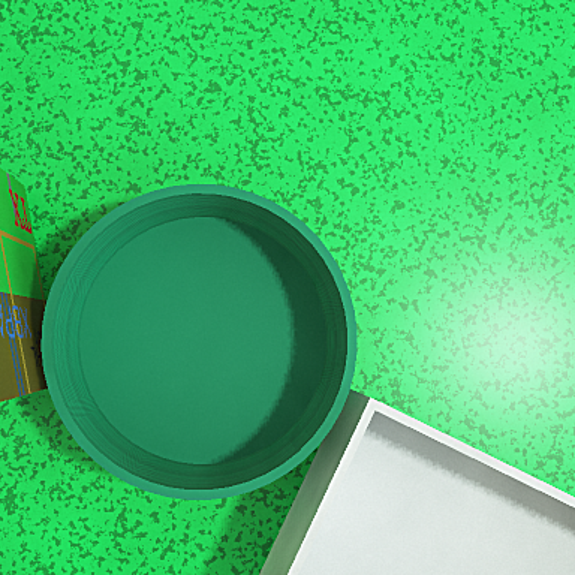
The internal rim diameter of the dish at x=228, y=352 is 109 mm.
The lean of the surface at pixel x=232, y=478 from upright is 5 deg.
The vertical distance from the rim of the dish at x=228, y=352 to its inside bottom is 35 mm.
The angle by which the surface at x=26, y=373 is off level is 90 deg.
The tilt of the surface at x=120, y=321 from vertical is 90 deg.
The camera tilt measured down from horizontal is 84 deg.
